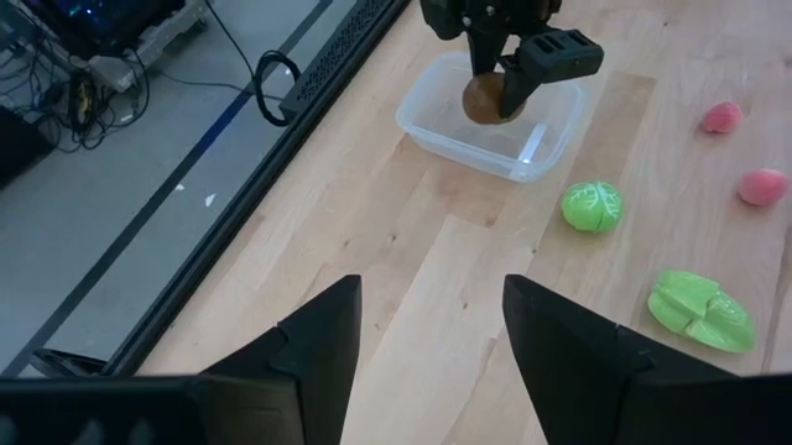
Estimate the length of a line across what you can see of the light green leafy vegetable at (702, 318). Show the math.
Real size: about 4.6 cm
Opposite edges: (695, 339), (716, 282)
Apparent size = sqrt((716 - 695)^2 + (339 - 282)^2) = 61 px
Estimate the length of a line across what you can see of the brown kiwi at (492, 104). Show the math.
Real size: about 5.4 cm
Opposite edges: (473, 77), (505, 123)
Apparent size = sqrt((505 - 473)^2 + (123 - 77)^2) = 56 px
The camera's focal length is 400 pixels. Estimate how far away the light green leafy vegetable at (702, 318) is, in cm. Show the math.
Distance = focal length * real size / apparent size = 400 * 4.6 / 61 = 30.2 cm
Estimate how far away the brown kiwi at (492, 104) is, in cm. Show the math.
Distance = focal length * real size / apparent size = 400 * 5.4 / 56 = 38.6 cm
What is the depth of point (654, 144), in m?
0.411
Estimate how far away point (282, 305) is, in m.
0.400
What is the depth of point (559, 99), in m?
0.429
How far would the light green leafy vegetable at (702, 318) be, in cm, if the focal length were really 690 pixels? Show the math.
Distance = focal length * real size / apparent size = 690 * 4.6 / 61 = 52.0 cm
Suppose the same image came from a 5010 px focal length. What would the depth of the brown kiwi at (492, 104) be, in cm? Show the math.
Distance = focal length * real size / apparent size = 5010 * 5.4 / 56 = 483.1 cm
